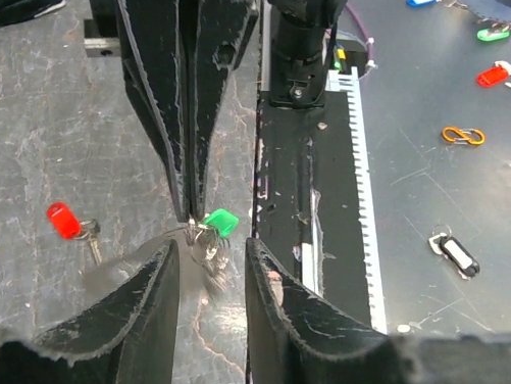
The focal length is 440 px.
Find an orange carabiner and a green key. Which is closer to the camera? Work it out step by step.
Orange carabiner: at (468, 136), depth ≈ 53.7 cm
Green key: at (487, 34), depth ≈ 62.7 cm
Comparison: 53.7 < 62.7
Closer to the camera: orange carabiner
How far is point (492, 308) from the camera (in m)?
0.430
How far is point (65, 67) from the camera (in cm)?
58.2
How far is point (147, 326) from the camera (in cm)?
8.2
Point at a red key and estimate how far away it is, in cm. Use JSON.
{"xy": [66, 223], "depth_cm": 46.1}
